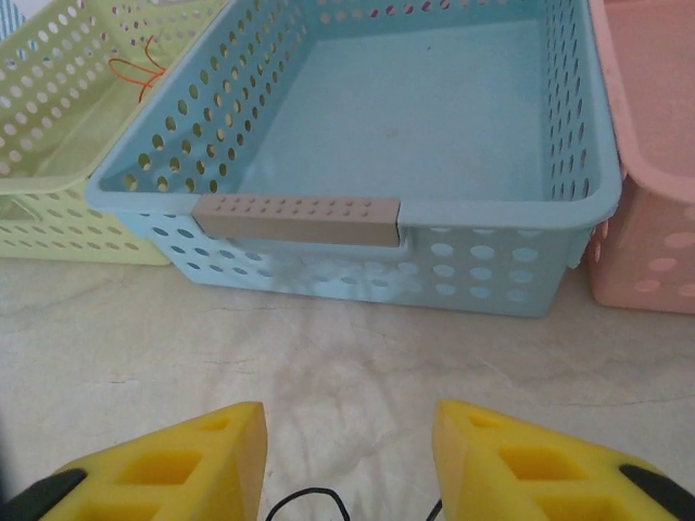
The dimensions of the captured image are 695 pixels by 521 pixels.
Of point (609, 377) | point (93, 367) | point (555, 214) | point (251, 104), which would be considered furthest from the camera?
point (251, 104)

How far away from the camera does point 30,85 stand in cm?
36.7

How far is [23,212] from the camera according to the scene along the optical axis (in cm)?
23.9

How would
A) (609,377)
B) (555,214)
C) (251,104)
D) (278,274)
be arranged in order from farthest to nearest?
(251,104) > (278,274) > (609,377) > (555,214)

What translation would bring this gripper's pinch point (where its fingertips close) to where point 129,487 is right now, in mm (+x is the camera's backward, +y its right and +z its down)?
(34, -31, -3)

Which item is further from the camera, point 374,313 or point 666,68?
point 666,68

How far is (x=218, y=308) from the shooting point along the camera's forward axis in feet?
0.786

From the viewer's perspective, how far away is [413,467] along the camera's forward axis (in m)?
0.170

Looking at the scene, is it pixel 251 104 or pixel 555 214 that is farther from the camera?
pixel 251 104

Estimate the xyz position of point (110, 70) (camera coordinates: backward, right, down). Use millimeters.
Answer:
(-438, -240, -199)

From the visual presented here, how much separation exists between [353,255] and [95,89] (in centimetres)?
39.0

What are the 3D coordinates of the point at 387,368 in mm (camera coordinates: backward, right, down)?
(-197, 21, 49)

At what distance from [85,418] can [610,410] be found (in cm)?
24.4

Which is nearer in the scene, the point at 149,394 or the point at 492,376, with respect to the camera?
the point at 492,376

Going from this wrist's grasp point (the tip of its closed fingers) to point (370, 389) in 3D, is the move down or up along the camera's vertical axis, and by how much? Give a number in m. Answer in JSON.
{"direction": "down", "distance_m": 0.022}

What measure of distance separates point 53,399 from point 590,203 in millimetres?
268

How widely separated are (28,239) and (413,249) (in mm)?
251

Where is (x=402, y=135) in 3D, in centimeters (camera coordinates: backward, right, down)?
(-28.7, 4.0, -8.6)

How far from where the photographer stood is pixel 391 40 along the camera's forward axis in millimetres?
363

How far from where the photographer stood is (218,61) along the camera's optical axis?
267 millimetres

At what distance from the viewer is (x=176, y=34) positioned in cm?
42.7

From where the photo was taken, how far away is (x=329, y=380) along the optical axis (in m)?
0.199

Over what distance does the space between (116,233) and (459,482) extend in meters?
0.230

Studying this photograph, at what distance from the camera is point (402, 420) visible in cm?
18.1

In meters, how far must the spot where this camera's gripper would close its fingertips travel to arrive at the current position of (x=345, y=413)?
0.101

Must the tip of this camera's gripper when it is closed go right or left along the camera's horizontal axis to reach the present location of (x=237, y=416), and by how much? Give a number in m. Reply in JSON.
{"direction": "left", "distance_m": 0.022}

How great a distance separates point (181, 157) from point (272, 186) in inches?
2.51
